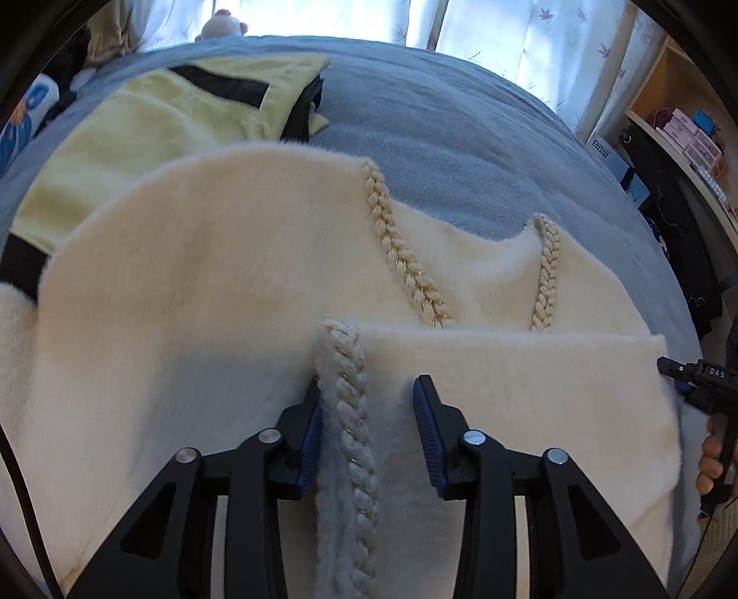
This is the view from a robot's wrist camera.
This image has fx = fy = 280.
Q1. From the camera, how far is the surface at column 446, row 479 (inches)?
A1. 2.6 in.

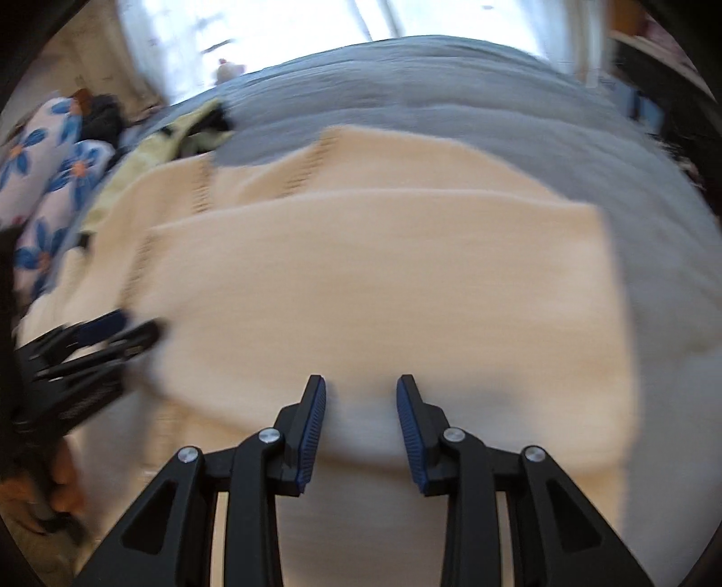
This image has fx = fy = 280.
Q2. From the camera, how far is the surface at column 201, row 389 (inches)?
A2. 5.3 in.

